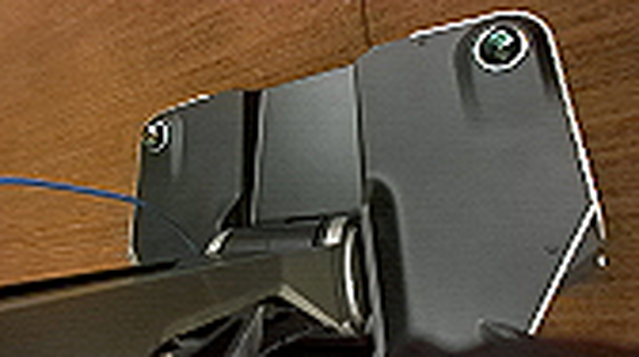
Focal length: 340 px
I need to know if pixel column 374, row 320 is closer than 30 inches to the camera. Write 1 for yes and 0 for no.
1
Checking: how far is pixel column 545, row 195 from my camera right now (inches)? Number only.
14.0
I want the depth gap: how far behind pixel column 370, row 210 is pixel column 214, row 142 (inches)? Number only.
5.6
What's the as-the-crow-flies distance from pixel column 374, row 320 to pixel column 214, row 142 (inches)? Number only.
14.2
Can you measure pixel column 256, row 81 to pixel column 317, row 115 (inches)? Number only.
9.2
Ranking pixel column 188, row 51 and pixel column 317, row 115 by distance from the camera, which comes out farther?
pixel column 188, row 51
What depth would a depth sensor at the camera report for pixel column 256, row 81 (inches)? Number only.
27.5
